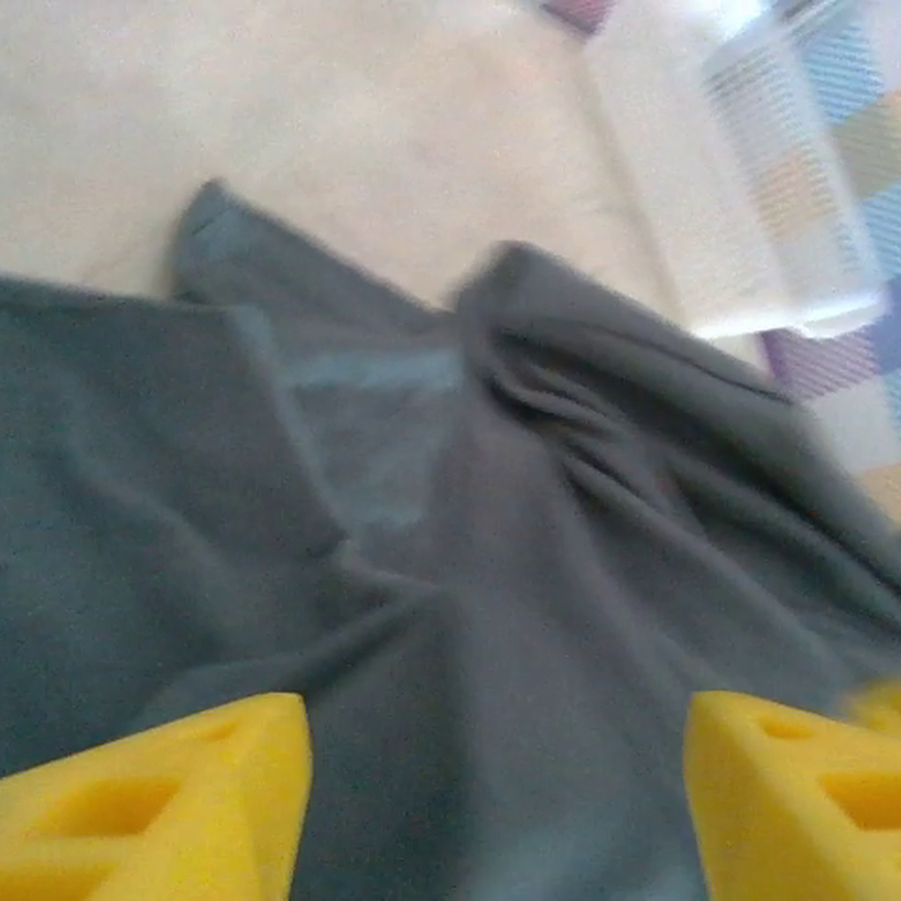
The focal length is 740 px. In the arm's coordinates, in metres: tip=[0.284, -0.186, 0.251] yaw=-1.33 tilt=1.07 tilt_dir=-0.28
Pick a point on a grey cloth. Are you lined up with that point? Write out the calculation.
Grey cloth: at (231, 515)
Spot straight below the gripper: (53, 755)
Offset right in the picture ≈ 0.049 m
Offset up in the picture ≈ 0.094 m
Picture right, in the arm's axes = (cos(yaw), sin(yaw)) = (cos(-1.33), sin(-1.33)) = (0.238, -0.971)
Picture up, in the arm's axes = (-sin(yaw), cos(yaw)) = (0.971, 0.238)
Move = offset right · picture right + offset up · picture up = 0.049 · (0.238, -0.971) + 0.094 · (0.971, 0.238) = (0.103, -0.025) m
Goal = tip + move = (0.284, -0.186) + (0.103, -0.025) = (0.387, -0.211) m
Distance to move = √(0.103² + (-0.025)²) = 0.106 m
Lined up (within 0.02 m)? 0.106 ≥ 0.02, so no
